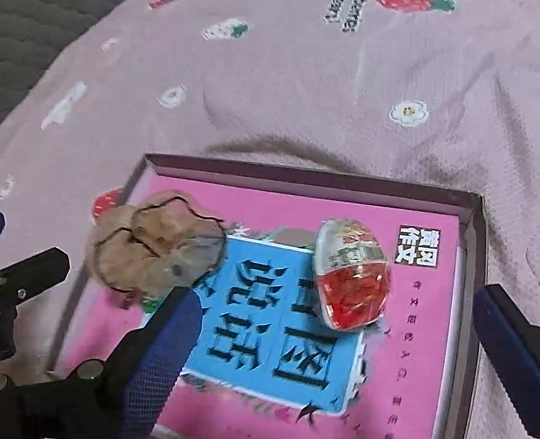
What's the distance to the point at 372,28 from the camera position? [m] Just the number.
0.419
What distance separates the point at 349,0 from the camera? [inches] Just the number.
18.7
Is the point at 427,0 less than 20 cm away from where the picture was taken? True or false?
False
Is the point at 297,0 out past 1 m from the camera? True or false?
False
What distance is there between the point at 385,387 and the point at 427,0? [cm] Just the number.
50.4
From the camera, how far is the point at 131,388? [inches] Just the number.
3.0
